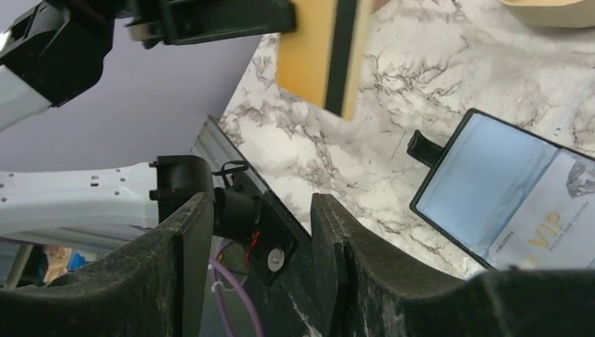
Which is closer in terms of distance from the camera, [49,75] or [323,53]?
[323,53]

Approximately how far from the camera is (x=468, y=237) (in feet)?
1.05

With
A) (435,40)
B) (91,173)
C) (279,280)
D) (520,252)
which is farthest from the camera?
(279,280)

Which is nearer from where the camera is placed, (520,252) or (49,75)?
(520,252)

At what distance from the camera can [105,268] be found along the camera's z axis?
0.260 feet

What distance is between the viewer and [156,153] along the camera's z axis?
2.518ft

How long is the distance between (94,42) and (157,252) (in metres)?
0.27

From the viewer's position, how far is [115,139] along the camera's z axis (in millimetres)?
716

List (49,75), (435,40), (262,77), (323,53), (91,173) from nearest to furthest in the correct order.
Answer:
(323,53) → (49,75) → (435,40) → (91,173) → (262,77)

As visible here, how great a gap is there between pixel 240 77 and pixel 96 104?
25.9 centimetres

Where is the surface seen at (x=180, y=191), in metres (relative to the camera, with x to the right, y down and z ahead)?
(-0.132, 0.026, 0.456)

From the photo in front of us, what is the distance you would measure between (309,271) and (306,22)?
0.33 meters

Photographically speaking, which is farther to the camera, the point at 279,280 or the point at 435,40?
the point at 279,280

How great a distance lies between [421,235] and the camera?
1.189ft

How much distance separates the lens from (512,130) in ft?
1.04

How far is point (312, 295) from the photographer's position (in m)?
0.44

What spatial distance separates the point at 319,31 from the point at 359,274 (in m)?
0.14

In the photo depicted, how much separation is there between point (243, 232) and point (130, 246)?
0.44m

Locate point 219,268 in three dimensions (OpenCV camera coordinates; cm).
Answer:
(-11.3, 14.3, 58.4)

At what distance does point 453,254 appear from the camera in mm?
335

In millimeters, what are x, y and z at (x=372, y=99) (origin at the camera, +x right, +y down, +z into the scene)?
(83, -78, 454)

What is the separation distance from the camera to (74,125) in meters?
0.67

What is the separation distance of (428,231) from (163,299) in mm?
309
